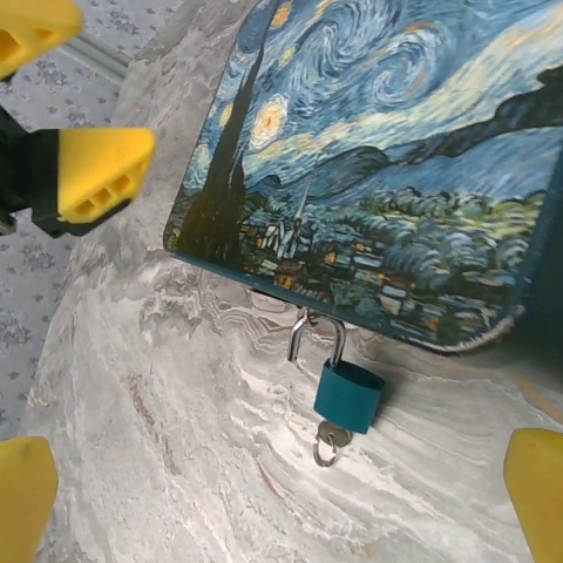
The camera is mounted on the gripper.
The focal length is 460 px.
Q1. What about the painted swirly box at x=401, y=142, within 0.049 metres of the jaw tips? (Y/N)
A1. N

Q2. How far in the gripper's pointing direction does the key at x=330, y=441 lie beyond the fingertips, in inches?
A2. approx. 3.3 inches

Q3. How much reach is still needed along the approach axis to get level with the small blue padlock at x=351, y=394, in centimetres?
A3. approx. 6.9 centimetres

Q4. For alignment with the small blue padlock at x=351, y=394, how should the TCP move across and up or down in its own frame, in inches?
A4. right: 1.1 inches, then down: 1.6 inches

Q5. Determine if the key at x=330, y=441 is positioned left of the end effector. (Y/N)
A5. N

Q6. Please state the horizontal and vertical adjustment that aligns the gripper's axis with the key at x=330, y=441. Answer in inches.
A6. right: 0.9 inches, then down: 3.1 inches

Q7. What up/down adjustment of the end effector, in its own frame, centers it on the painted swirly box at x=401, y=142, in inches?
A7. up: 2.1 inches

